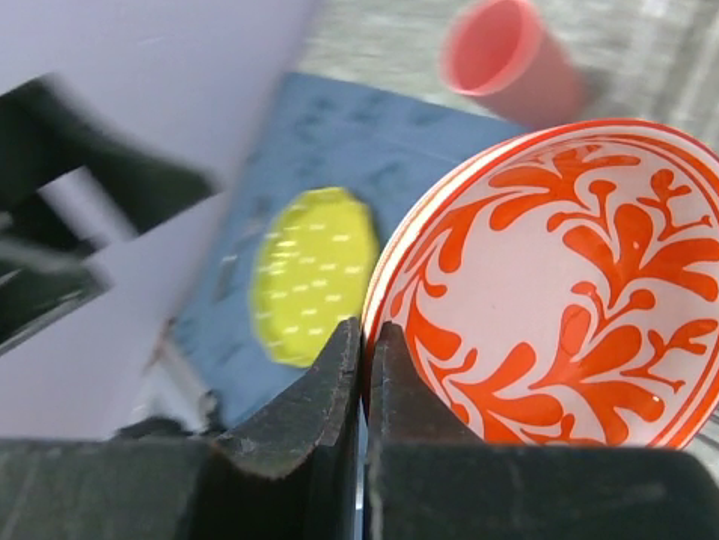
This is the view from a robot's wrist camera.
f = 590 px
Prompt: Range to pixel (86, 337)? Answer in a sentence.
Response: The depth at pixel (86, 337) is 82 centimeters.

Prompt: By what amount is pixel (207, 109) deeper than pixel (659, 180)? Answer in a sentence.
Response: The range offset of pixel (207, 109) beyond pixel (659, 180) is 64 centimeters.

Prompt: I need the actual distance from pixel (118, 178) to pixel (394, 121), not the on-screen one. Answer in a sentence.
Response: distance from pixel (118, 178) to pixel (394, 121) is roughly 36 centimeters

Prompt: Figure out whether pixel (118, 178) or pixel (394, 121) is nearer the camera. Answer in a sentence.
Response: In the comparison between pixel (394, 121) and pixel (118, 178), the closer to the camera is pixel (118, 178).

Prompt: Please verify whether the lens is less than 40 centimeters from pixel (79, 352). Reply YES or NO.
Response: NO

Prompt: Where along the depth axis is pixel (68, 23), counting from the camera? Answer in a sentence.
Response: Measured from the camera, pixel (68, 23) is 67 centimeters away.

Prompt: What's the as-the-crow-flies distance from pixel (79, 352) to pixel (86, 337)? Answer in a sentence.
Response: As the crow flies, pixel (79, 352) to pixel (86, 337) is 2 centimeters.

